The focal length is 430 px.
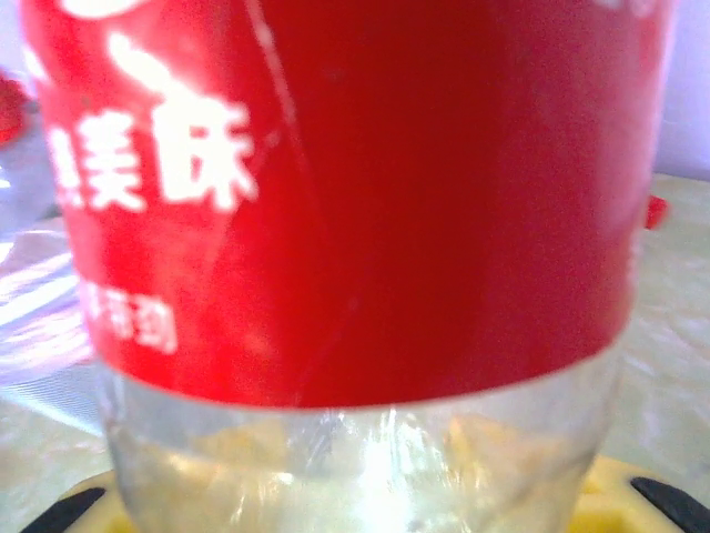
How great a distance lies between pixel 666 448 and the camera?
0.308 metres

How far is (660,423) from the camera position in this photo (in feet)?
1.047

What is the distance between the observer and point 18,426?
501 millimetres

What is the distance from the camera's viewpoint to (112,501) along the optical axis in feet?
0.197

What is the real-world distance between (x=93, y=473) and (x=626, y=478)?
510 millimetres

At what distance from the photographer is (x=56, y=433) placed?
478mm

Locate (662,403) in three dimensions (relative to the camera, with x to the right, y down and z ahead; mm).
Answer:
(233, 104, 327)

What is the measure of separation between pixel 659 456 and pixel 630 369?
69 mm

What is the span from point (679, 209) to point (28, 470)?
0.734m

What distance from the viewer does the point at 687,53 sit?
403mm

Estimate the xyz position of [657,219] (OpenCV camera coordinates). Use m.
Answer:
(0.279, -0.045, 0.399)

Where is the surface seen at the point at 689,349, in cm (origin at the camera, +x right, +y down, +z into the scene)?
(26.9, 6.6, 34.7)

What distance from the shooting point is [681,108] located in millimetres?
436

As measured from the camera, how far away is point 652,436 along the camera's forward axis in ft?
1.034

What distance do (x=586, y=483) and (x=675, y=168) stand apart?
0.543 meters

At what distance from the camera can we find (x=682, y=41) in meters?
0.399
